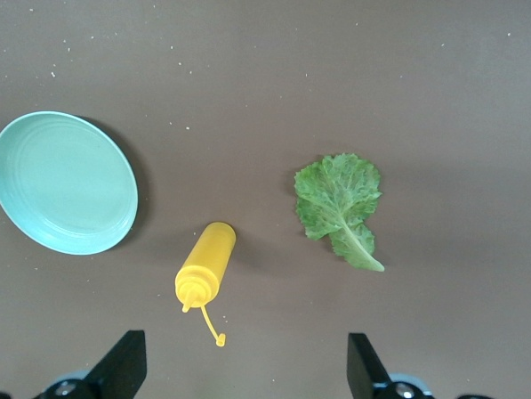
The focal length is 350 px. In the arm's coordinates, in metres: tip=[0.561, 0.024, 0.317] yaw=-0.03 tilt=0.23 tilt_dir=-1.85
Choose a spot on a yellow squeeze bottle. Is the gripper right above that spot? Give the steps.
Yellow squeeze bottle: pixel (200, 276)
Spot straight below the gripper: (275, 181)
Offset right in the image: about -0.073 m
Offset up in the image: about -0.066 m
Image right, in the arm's axes = (cos(yaw), sin(yaw)) = (cos(-0.03), sin(-0.03)) = (1.000, -0.030)
Image up, in the arm's axes = (-sin(yaw), cos(yaw)) = (0.030, 1.000)
Move = offset right * image right + offset up * image up = -0.073 * (1.000, -0.030) + (-0.066) * (0.030, 1.000) = (-0.075, -0.064) m
New position = tip + move = (0.561, 0.024) + (-0.075, -0.064) = (0.486, -0.040) m
Distance to move = sqrt((-0.075)^2 + (-0.064)^2) = 0.099 m
Lined up (within 0.02 m)? 0.099 >= 0.02, so no
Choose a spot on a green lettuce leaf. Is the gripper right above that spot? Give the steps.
Green lettuce leaf: pixel (338, 193)
Spot straight below the gripper: (275, 181)
Offset right in the image: about 0.082 m
Offset up in the image: about -0.011 m
Image right, in the arm's axes = (cos(yaw), sin(yaw)) = (cos(-0.03), sin(-0.03)) = (1.000, -0.030)
Image up, in the arm's axes = (-sin(yaw), cos(yaw)) = (0.030, 1.000)
Move = offset right * image right + offset up * image up = 0.082 * (1.000, -0.030) + (-0.011) * (0.030, 1.000) = (0.082, -0.013) m
New position = tip + move = (0.561, 0.024) + (0.082, -0.013) = (0.643, 0.011) m
Distance to move = sqrt(0.082^2 + (-0.013)^2) = 0.083 m
Lined up (within 0.02 m)? 0.083 >= 0.02, so no
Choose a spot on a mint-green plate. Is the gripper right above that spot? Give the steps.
Mint-green plate: pixel (63, 182)
Spot straight below the gripper: (275, 181)
Offset right in the image: about -0.296 m
Offset up in the image: about -0.001 m
Image right, in the arm's axes = (cos(yaw), sin(yaw)) = (cos(-0.03), sin(-0.03)) = (1.000, -0.030)
Image up, in the arm's axes = (-sin(yaw), cos(yaw)) = (0.030, 1.000)
Move = offset right * image right + offset up * image up = -0.296 * (1.000, -0.030) + (-0.001) * (0.030, 1.000) = (-0.296, 0.008) m
New position = tip + move = (0.561, 0.024) + (-0.296, 0.008) = (0.265, 0.032) m
Distance to move = sqrt((-0.296)^2 + 0.008^2) = 0.296 m
Lined up (within 0.02 m)? 0.296 >= 0.02, so no
